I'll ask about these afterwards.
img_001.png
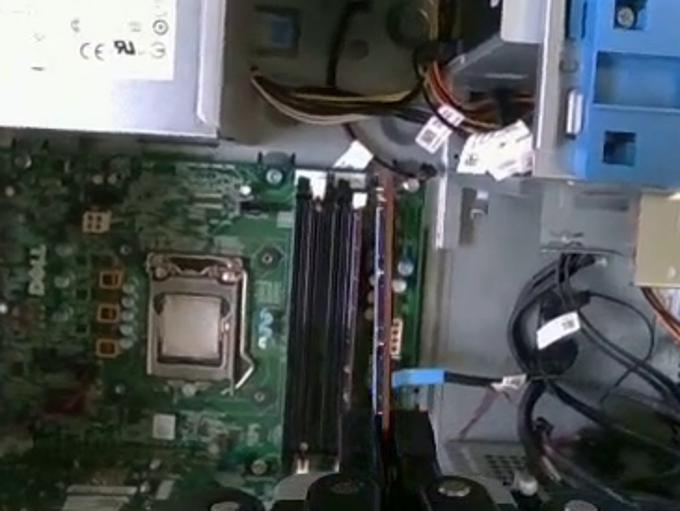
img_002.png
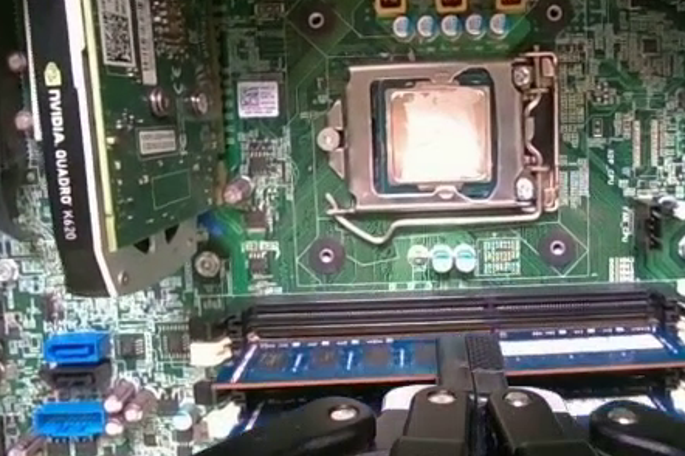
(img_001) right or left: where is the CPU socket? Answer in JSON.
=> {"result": "left"}
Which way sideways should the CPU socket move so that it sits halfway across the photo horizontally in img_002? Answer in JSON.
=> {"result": "left"}
